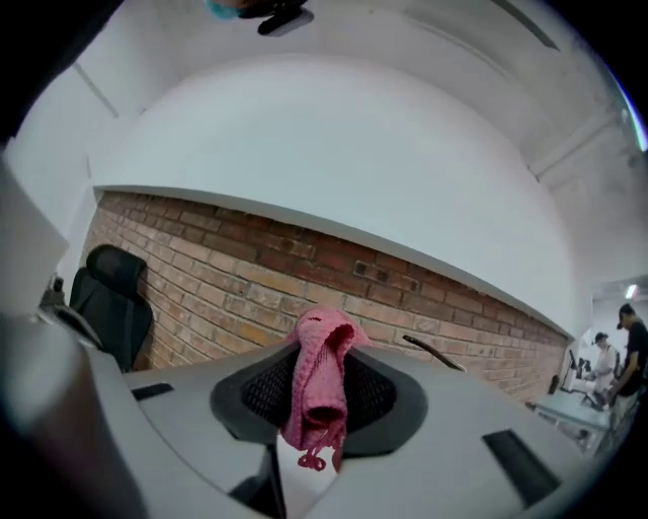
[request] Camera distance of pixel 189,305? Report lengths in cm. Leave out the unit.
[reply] 43.9
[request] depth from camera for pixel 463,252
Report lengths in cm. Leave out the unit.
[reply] 35.2
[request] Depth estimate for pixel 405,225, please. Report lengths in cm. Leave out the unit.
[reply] 35.7
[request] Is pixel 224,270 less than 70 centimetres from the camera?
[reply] yes
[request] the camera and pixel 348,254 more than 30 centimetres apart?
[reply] yes
